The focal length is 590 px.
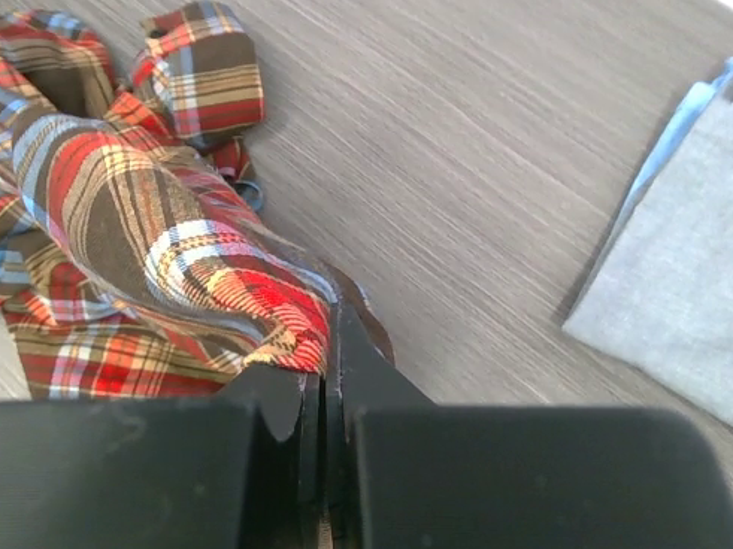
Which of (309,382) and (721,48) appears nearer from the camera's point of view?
(309,382)

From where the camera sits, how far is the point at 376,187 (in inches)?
16.48

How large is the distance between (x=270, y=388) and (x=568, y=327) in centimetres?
30.9

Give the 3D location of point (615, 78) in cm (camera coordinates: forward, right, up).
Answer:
(43.2, 18.4, 14.5)

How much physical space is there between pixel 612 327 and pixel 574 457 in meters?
0.355

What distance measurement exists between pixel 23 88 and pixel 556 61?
1.213 feet

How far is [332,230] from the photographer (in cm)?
41.2

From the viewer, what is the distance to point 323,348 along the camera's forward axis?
0.111 meters

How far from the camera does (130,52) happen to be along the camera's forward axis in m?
0.450

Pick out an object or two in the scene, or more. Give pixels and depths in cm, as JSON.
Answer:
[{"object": "plain grey-blue collared shirt", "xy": [732, 248], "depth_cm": 36.1}]

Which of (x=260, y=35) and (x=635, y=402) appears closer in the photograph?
(x=635, y=402)

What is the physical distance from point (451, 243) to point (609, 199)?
0.376ft

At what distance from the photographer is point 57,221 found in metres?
0.173

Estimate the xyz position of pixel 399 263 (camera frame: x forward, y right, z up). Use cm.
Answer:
(40.5, 2.2, 0.8)

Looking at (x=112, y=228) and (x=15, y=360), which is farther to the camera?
(x=15, y=360)

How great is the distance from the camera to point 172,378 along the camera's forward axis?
1.194 feet

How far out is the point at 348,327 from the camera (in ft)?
0.406

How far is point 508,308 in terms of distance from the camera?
39.6cm
